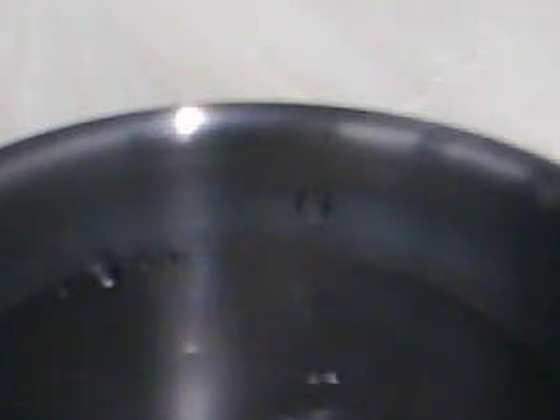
What's the distance to pixel 256,54 from the camera position? Give it in centimeters. A rough figure will do.
Answer:
35 cm from the camera.
From this vantage point, how far off is pixel 271,27? Give it in centimeters. A rough figure will do.
Answer:
Around 38 cm.
Which is more close to camera, pixel 280,16 or pixel 557,148?
Answer:
Pixel 557,148 is closest.
Length of the straight line joining pixel 445,45 and pixel 280,16? Give it in centimeters. A rough figure will do.
Answer:
Roughly 7 cm.
At what distance from the camera does pixel 445,45 appear? Give it in centimeters. A rough figure will do.
Answer:
Roughly 37 cm.
Please give distance of pixel 557,148 from pixel 192,50. Give it in centimeters. A rough figure will do.
Answer:
Estimated: 13 cm.
i need the depth for pixel 192,50
Give it in centimeters. A rough figure will do.
Answer:
Estimated at 35 cm.
Range to pixel 229,62? Give it in centimeters. A rough figure will do.
Answer:
It's about 34 cm away.
